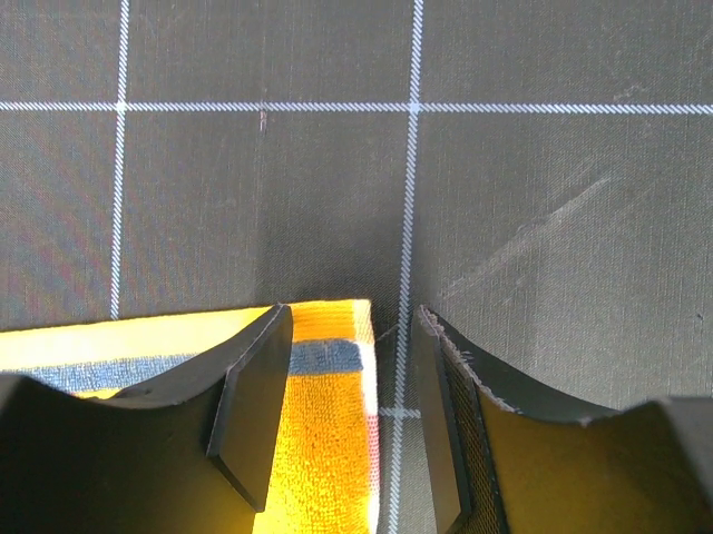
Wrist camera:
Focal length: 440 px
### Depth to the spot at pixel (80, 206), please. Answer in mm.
About 165 millimetres.

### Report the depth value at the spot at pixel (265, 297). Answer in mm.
About 158 millimetres.

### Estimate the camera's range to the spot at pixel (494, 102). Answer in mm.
About 148 millimetres.

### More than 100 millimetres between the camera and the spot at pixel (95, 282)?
Yes.

